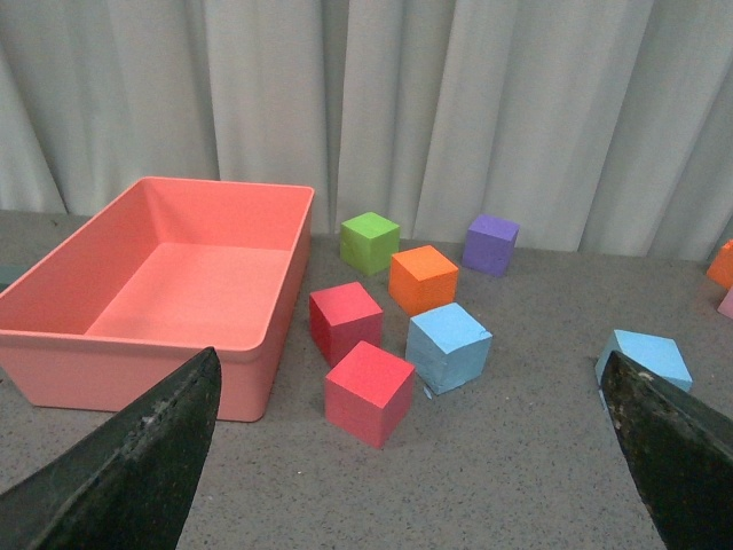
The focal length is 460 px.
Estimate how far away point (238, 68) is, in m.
0.612
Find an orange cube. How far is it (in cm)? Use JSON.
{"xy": [424, 277], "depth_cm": 53.4}
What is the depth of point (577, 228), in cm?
71.3
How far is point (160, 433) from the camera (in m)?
0.074
